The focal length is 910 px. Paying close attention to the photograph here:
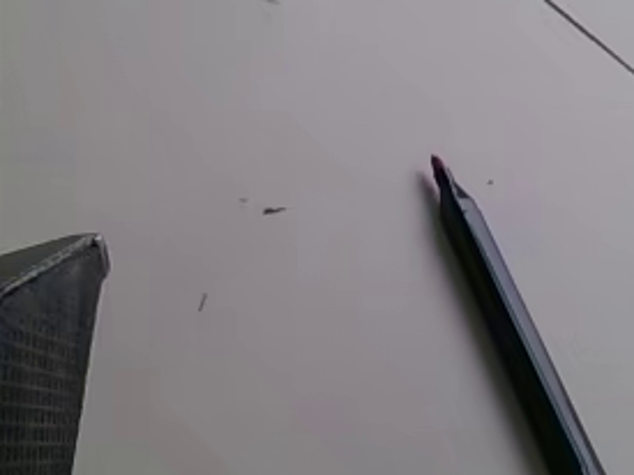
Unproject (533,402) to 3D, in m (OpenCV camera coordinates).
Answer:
(0.053, 0.040, 0.225)

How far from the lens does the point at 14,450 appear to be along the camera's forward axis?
0.075m

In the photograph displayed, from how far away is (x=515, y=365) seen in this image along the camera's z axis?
23.0cm

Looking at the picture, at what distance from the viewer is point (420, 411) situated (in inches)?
8.69

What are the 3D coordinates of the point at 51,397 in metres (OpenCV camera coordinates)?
(-0.025, 0.015, 0.085)

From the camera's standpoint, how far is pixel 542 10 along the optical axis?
356 mm

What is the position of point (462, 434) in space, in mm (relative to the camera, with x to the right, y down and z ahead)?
(35, 47, 219)

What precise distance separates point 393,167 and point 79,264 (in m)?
0.185

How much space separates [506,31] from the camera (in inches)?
13.40

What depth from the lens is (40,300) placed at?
8.4 cm

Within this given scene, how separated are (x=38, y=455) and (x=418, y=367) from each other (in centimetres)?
15.7

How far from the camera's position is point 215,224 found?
0.239 metres

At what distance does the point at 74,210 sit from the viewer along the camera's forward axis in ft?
0.746

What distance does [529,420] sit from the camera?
0.739 ft
